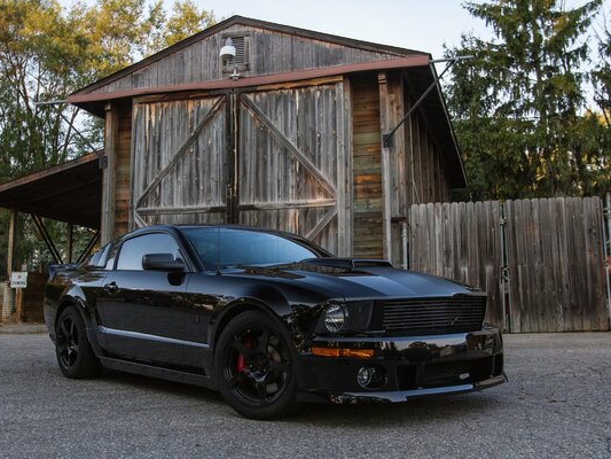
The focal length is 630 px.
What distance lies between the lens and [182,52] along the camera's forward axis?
42.9ft

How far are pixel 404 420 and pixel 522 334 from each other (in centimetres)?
676

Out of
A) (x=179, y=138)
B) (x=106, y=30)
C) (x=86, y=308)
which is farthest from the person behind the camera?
(x=106, y=30)

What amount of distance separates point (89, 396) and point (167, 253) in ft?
4.26

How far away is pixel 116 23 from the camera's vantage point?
3325 cm

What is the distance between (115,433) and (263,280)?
1.31 metres

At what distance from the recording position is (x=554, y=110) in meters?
26.2

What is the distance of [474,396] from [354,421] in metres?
1.28

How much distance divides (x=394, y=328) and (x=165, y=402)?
1.99 metres

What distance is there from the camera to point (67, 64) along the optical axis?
30611 mm

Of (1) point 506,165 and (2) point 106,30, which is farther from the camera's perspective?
(2) point 106,30

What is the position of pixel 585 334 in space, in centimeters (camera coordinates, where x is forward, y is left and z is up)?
(979, -429, -161)

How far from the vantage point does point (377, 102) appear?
38.6 ft

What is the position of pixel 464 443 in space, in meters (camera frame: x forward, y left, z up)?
(3.43, -0.86, -1.15)

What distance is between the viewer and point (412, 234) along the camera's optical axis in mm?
10951

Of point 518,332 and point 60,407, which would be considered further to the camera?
point 518,332

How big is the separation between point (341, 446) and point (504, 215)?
7.99m

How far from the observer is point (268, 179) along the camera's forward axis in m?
12.1

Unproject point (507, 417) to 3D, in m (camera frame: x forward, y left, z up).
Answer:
(4.10, -1.30, -1.21)

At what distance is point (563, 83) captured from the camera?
25246 mm

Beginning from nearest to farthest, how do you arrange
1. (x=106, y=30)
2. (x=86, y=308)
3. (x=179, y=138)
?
(x=86, y=308) < (x=179, y=138) < (x=106, y=30)

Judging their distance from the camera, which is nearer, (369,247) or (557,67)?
(369,247)

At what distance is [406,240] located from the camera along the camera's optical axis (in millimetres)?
10996
